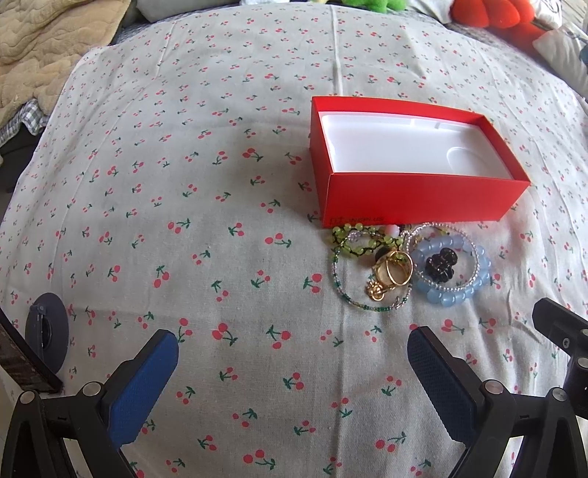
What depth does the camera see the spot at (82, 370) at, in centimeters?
15.0 cm.
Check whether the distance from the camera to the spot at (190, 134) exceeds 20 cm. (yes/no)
Yes.
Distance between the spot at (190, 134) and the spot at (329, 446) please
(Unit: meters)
0.297 m.
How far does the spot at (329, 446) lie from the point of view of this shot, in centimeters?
12.7 cm.
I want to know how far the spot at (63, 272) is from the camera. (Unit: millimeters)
195 mm.
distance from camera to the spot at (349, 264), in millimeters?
190 mm.
